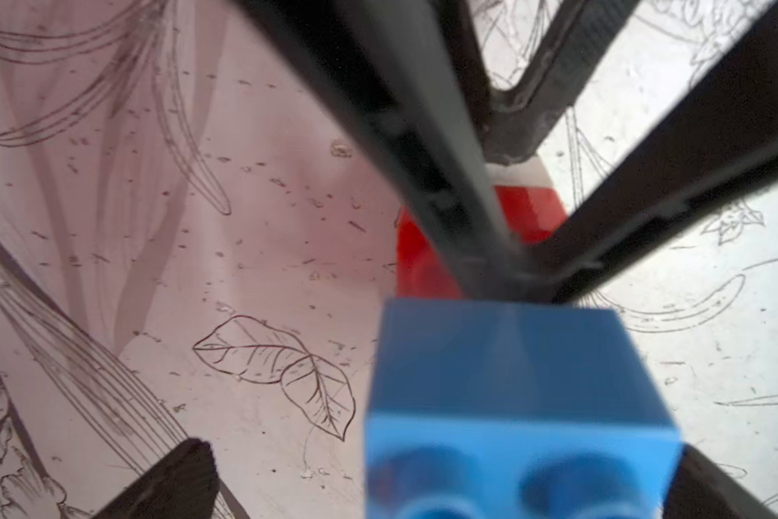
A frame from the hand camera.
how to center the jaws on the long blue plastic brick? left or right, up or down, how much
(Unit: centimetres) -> 0.8 to the right, then 4.8 up
